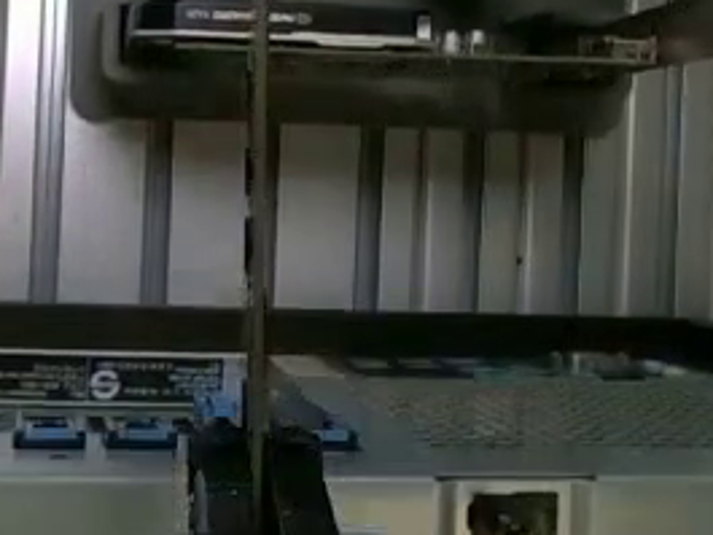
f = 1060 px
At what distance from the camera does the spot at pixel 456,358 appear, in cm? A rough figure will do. 39 centimeters.
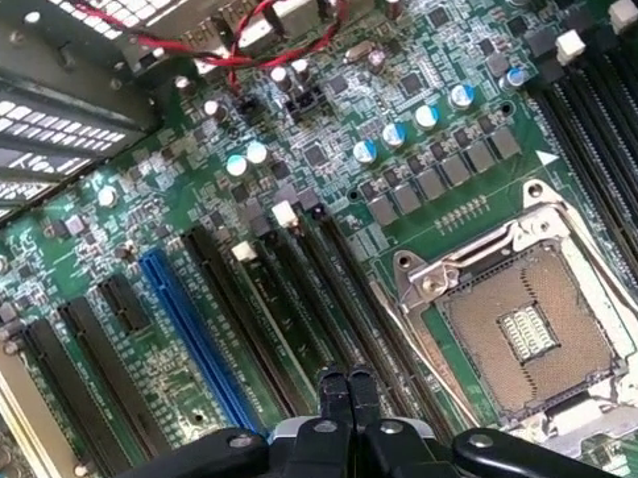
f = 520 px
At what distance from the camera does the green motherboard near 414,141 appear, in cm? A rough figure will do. 20 centimeters.
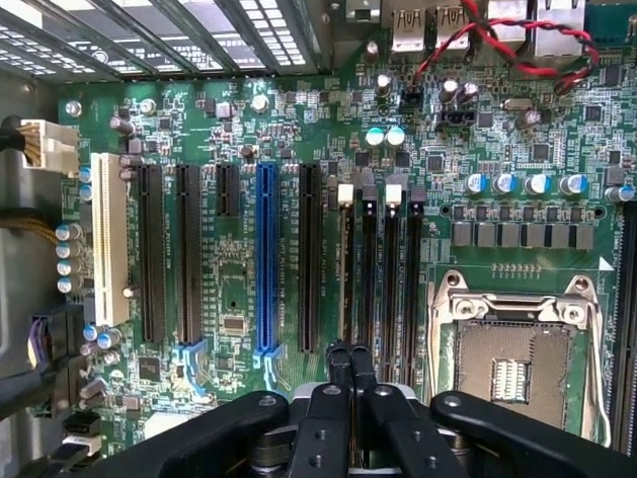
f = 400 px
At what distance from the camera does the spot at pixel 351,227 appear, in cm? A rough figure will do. 19 centimeters.
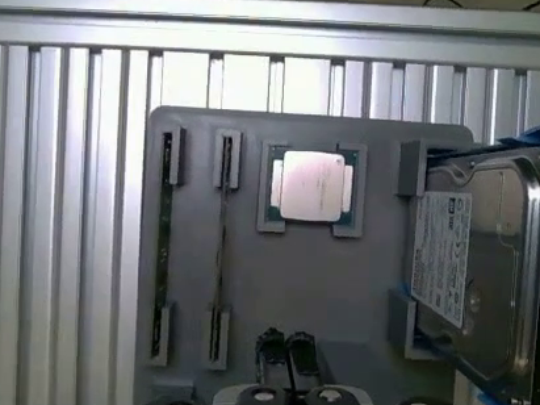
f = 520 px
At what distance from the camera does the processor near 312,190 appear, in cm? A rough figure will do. 32 centimeters.
